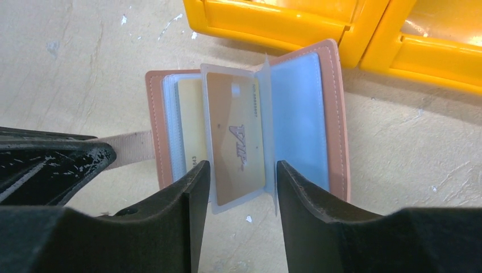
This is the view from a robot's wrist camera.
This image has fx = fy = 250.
Operator: Work out how long the yellow card near <233, 90> is. [centimeters]
Robot: About 8.2 centimetres
Operator: Tell me how far into the scene the yellow card near <233, 90> sits, measured from the camera. [centimeters]
Robot: About 16.2 centimetres
